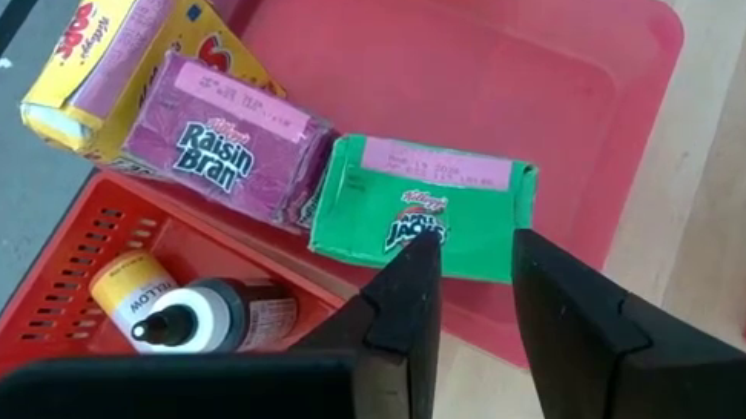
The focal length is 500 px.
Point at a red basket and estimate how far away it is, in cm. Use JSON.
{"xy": [69, 281], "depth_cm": 25.3}
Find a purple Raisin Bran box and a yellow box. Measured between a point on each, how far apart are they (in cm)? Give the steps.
Purple Raisin Bran box: pixel (231, 143), depth ≈ 17.8 cm
Yellow box: pixel (102, 52), depth ≈ 17.9 cm
Offset across the image ≈ 5.8 cm
Depth offset = 17.9 − 17.8 = 0.1 cm
Straight-line distance = √(offset across the image² + depth offset²) = √(5.8² + 0.1²) = 5.8 cm
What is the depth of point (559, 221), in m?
0.284
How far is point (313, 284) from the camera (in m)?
0.230
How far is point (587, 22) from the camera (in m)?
0.267
